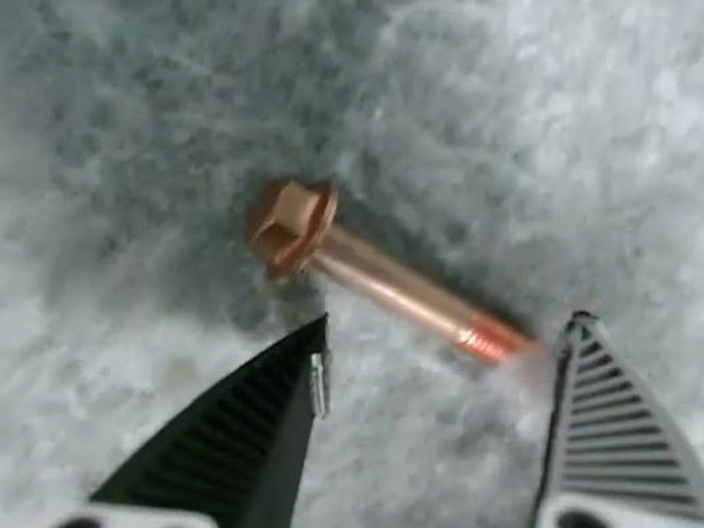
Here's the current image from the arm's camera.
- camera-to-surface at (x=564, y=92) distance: 129 millimetres
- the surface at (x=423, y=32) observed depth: 118 millimetres
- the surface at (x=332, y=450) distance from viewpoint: 137 millimetres
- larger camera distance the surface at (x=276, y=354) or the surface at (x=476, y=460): the surface at (x=476, y=460)
